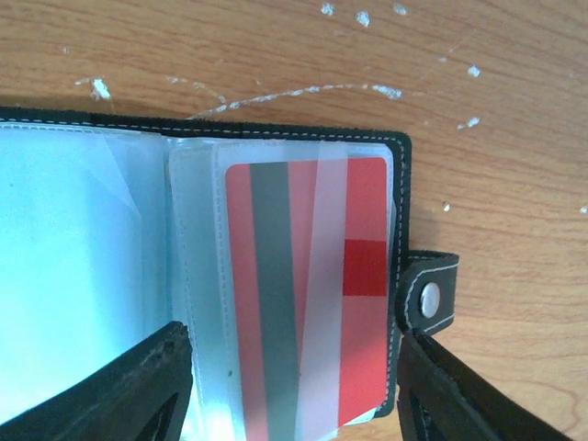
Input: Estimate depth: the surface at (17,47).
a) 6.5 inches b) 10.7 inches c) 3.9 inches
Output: c
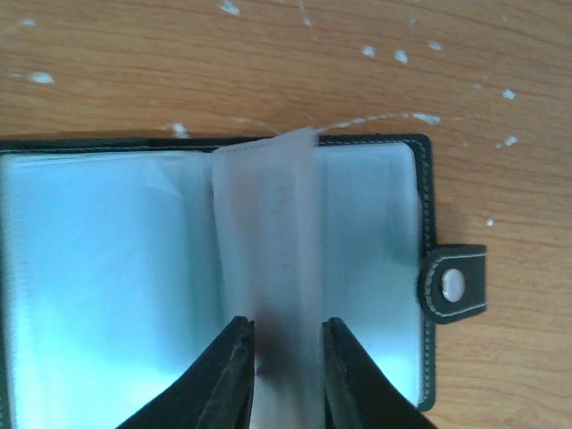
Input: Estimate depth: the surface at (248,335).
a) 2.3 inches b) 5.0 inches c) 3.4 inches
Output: c
